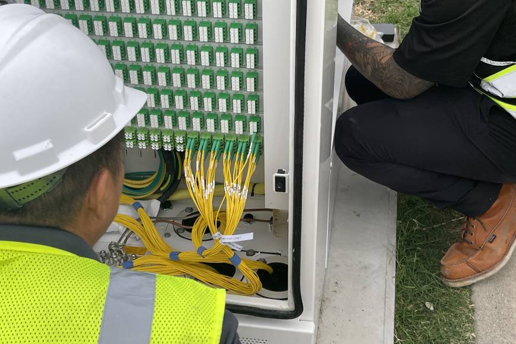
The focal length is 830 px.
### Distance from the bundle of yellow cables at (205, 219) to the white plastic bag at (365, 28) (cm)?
89.1cm

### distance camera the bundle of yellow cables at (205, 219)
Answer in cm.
186.8cm

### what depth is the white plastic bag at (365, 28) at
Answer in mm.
2436mm

